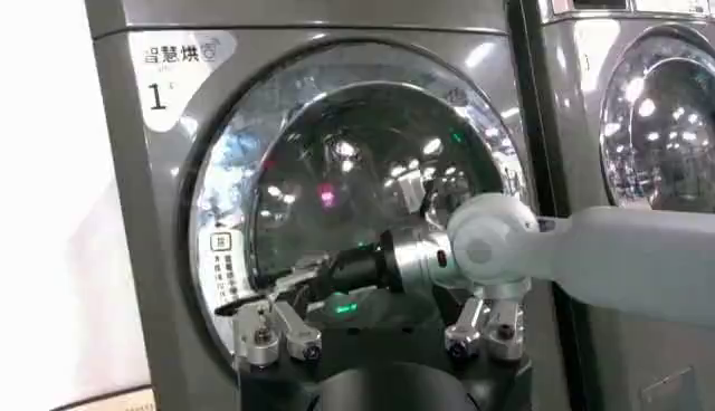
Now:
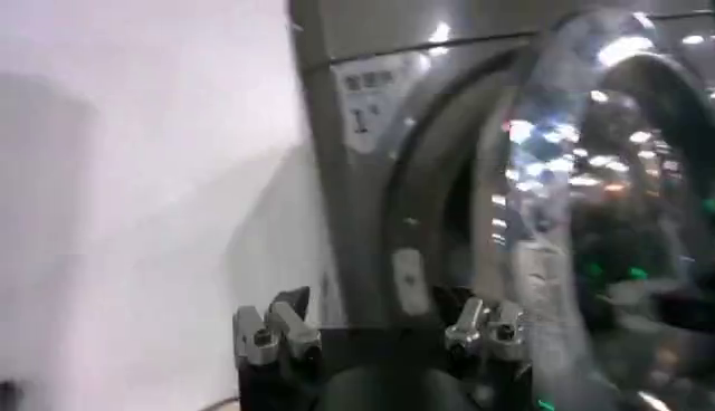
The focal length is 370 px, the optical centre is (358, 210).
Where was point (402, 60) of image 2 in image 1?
[210, 38]
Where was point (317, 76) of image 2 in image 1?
[114, 41]
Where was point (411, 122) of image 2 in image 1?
[216, 103]
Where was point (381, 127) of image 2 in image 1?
[181, 106]
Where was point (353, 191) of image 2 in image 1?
[148, 171]
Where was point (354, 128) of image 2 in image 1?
[151, 105]
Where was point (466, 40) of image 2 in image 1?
[280, 26]
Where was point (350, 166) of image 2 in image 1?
[146, 146]
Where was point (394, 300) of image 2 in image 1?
[189, 286]
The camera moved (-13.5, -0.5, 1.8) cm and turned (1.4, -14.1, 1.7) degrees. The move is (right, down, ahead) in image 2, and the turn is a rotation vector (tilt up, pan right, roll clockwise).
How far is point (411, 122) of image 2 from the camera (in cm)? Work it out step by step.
In image 1: (216, 103)
Lens distortion: small
Without the rotation = (216, 103) rotated by (-1.4, 14.1, -1.7) degrees = (311, 122)
Disparity in x = 311 − 411 = -100 px
Pixels from centre = 311 − 358 = -47 px
Depth = (focal length × move right − pixels from centre × move ahead) / disparity = (370 × (-13.5) − (-47) × 1.8) / (-100) = (-4995 − (-84.6)) / (-100) = -4910.4 / (-100) = 49.1 cm
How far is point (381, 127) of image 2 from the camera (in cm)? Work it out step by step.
In image 1: (181, 106)
Lens distortion: small
Without the rotation = (181, 106) rotated by (-1.4, 14.1, -1.7) degrees = (281, 127)
Disparity in x = 281 − 381 = -100 px
Pixels from centre = 281 − 358 = -77 px
Depth = (focal length × move right − pixels from centre × move ahead) / disparity = (370 × (-13.5) − (-77) × 1.8) / (-100) = (-4995 − (-138.6)) / (-100) = -4856.4 / (-100) = 48.6 cm
